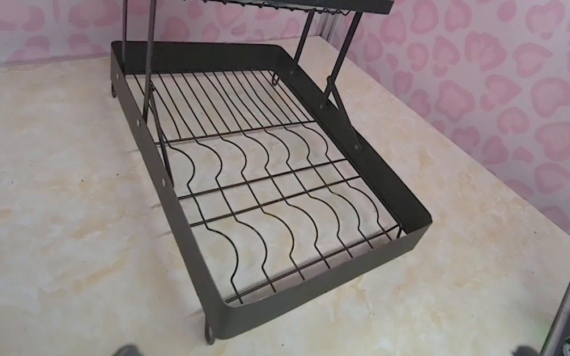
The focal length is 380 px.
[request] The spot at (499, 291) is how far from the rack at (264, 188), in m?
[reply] about 0.347 m
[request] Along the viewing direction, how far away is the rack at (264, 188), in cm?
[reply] about 52.0 cm
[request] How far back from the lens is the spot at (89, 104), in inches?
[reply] about 21.5 in
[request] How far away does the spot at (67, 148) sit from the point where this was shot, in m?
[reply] about 0.485 m
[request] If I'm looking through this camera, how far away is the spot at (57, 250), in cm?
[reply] about 39.5 cm
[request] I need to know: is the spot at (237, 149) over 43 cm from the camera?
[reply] yep
